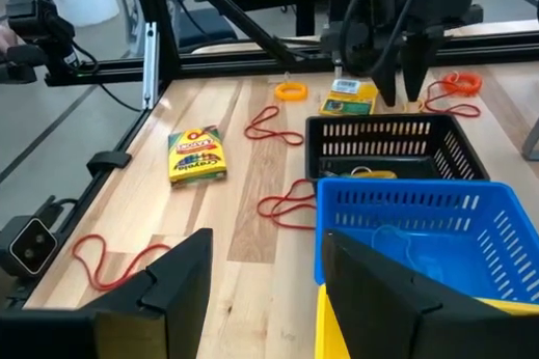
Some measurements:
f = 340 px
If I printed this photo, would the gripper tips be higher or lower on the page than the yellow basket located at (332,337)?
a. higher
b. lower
a
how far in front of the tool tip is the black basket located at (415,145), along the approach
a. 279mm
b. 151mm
a
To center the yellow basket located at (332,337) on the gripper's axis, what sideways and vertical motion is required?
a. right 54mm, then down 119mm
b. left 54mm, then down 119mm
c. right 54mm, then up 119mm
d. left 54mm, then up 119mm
a
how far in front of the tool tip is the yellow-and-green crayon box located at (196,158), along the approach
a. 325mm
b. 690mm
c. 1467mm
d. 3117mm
a
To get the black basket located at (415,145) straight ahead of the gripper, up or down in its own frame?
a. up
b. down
b
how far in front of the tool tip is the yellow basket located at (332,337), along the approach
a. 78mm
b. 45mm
a
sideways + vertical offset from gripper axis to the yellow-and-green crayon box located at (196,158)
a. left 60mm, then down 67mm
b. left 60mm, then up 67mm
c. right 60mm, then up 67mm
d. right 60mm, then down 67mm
a
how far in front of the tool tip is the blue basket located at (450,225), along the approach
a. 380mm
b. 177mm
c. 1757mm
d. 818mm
b
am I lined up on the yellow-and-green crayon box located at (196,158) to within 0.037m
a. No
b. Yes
a
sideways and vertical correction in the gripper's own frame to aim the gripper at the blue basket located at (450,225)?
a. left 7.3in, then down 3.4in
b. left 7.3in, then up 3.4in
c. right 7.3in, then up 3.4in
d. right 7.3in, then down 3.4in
d
